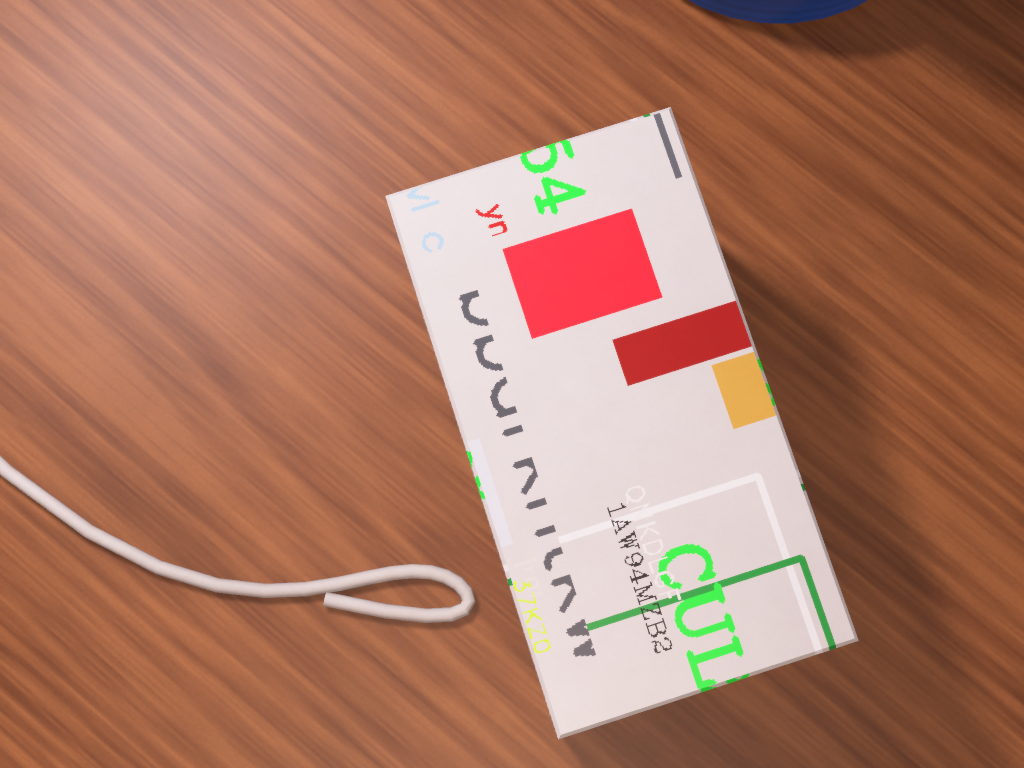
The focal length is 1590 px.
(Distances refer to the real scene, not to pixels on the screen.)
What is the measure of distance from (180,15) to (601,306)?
0.168 m

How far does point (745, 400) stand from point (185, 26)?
20.0 centimetres

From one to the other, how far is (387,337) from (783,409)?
10.8 cm

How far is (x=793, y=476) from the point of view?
34.7cm

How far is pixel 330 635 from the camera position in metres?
0.417

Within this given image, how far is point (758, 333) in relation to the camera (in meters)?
0.429

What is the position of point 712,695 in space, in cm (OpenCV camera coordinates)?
(5.2, 8.1, 41.3)

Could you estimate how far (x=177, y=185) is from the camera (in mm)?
437

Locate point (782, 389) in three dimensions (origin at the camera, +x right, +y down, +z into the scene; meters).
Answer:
(0.072, 0.001, 0.426)

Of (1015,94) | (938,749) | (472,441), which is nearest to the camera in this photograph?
(472,441)

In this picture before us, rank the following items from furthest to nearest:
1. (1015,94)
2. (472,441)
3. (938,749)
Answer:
(1015,94) > (938,749) > (472,441)

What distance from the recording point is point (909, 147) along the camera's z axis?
1.433 ft

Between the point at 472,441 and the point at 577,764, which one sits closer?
the point at 472,441

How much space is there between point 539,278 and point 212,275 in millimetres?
118

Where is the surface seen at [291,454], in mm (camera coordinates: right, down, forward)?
(-59, 19, 424)

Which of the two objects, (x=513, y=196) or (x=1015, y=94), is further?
(x=1015, y=94)

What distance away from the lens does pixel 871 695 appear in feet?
1.356

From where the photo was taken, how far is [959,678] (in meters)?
0.414

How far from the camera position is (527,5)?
44.4cm

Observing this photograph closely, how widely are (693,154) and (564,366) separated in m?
0.111

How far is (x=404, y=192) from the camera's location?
35.7cm
